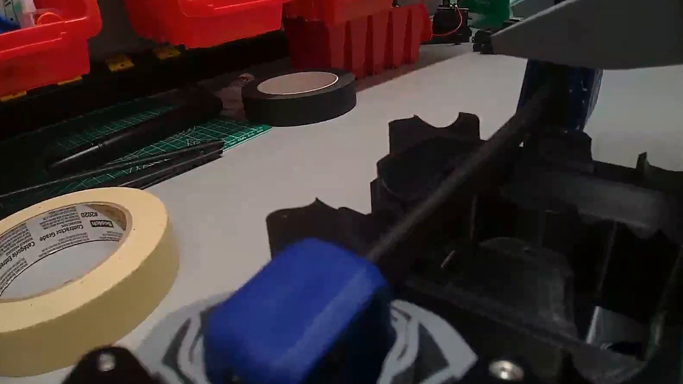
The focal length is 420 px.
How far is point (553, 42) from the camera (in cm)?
12.7
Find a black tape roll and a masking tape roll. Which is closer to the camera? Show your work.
Black tape roll: at (297, 98), depth ≈ 35.7 cm
Masking tape roll: at (13, 324), depth ≈ 14.1 cm
Depths: 14.1 < 35.7
Closer: masking tape roll
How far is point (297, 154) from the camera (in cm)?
31.2
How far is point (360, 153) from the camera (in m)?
0.30
